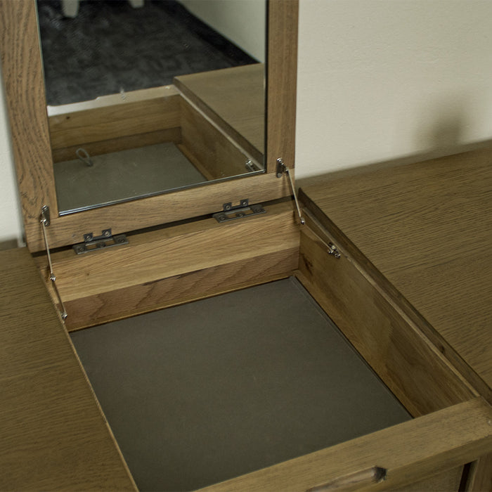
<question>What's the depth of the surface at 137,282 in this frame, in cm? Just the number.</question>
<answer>133.4</answer>
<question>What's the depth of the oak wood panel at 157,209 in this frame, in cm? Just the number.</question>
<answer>133.6</answer>
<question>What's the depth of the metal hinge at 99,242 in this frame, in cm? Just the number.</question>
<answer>131.5</answer>
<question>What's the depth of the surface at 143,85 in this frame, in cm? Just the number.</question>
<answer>129.7</answer>
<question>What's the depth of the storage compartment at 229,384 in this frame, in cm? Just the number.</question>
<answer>124.4</answer>
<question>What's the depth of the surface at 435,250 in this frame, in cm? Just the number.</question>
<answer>128.8</answer>
